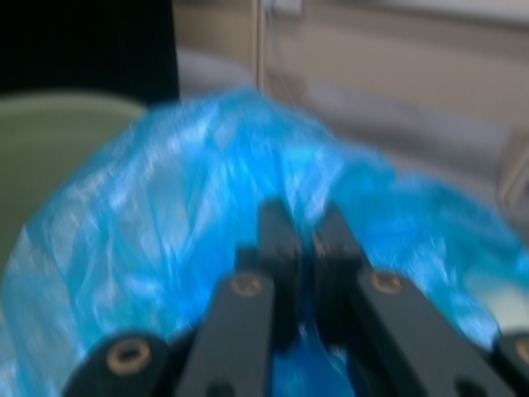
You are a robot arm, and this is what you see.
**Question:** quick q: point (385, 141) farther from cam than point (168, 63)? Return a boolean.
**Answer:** True

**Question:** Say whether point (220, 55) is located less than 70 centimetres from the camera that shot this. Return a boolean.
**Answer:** False

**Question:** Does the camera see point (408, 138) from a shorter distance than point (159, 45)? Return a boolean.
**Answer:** False

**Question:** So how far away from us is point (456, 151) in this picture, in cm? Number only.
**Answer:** 181

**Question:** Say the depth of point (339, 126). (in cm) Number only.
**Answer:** 198

